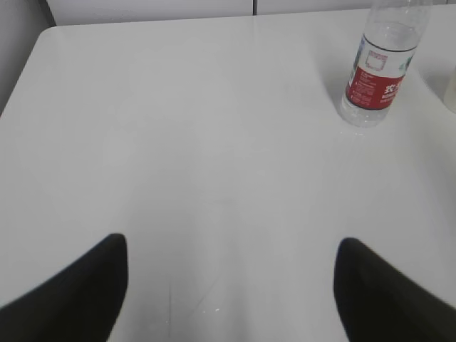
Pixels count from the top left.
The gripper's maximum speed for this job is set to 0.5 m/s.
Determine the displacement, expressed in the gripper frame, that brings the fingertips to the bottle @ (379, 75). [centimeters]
right: 16.5 centimeters, up: 1.9 centimeters, forward: 30.1 centimeters

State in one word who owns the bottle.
Unknown

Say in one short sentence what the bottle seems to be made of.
It seems to be made of clear plastic.

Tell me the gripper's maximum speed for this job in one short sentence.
The maximum speed is 0.5 m/s.

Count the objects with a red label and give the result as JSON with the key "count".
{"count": 1}

